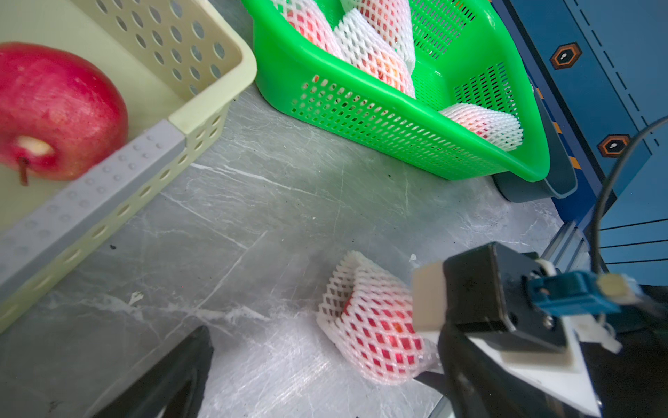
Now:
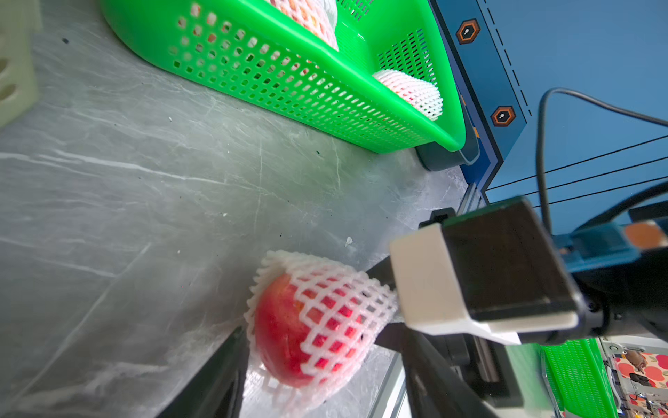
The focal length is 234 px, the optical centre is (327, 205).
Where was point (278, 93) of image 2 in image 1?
[362, 127]
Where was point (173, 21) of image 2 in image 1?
[300, 85]
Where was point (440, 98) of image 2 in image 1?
[521, 129]
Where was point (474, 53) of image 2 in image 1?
[574, 78]
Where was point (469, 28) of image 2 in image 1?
[567, 53]
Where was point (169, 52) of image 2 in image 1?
[291, 103]
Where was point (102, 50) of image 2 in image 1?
[251, 103]
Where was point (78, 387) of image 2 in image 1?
[222, 313]
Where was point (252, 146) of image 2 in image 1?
[337, 168]
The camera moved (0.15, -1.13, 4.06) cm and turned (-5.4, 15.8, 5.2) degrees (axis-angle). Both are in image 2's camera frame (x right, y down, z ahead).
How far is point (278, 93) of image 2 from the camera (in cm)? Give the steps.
Match in image 1: (362, 127)
Lens distortion: small, but non-square pixels can throw off triangulation
Estimated depth ≈ 17.8 cm
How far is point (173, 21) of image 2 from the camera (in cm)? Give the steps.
Match in image 1: (300, 85)
Lens distortion: small, but non-square pixels can throw off triangulation
Estimated depth ≈ 12.0 cm
